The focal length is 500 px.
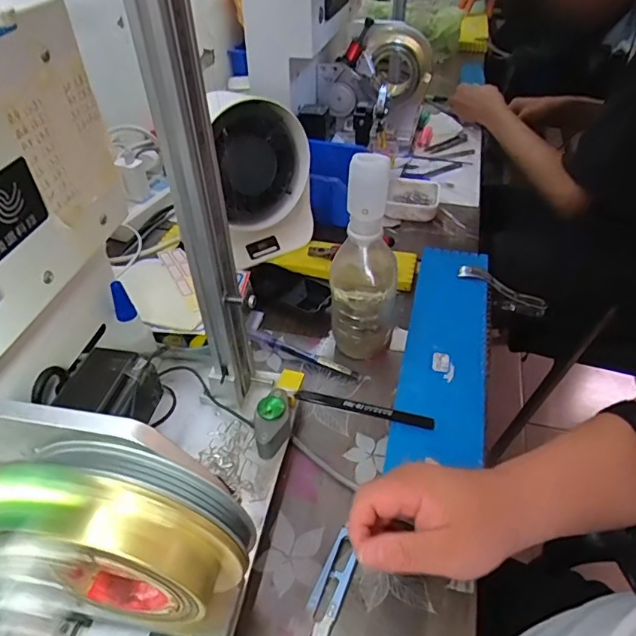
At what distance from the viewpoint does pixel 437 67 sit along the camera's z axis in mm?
1397

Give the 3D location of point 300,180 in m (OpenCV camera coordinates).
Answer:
(-0.022, -0.174, 0.636)

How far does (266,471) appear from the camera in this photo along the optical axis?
0.426 meters

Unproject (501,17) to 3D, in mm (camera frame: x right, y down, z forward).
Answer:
(613, -1002, 1687)

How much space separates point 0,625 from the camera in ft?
1.051

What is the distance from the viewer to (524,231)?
2.686 feet

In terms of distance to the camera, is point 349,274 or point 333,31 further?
point 333,31

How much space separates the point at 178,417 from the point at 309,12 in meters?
0.572

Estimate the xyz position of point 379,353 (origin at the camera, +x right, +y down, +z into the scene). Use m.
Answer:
(0.067, 0.039, 0.549)

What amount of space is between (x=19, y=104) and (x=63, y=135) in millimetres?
40

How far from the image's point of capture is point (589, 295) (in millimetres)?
823

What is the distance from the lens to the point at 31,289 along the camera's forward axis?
0.310 meters

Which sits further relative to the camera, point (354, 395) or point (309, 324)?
point (309, 324)

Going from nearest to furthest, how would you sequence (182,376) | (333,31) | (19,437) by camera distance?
(19,437) < (182,376) < (333,31)

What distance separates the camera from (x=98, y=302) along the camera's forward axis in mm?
446

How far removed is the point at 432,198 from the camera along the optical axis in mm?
781

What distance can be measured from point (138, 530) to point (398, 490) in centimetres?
16.5

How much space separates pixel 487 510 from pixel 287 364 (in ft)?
0.904

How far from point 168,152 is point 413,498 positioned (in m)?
0.266

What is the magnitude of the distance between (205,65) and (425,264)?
32.76 inches

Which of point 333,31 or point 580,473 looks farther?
point 333,31

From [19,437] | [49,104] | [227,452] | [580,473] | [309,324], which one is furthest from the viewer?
[309,324]

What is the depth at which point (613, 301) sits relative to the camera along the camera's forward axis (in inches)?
31.39
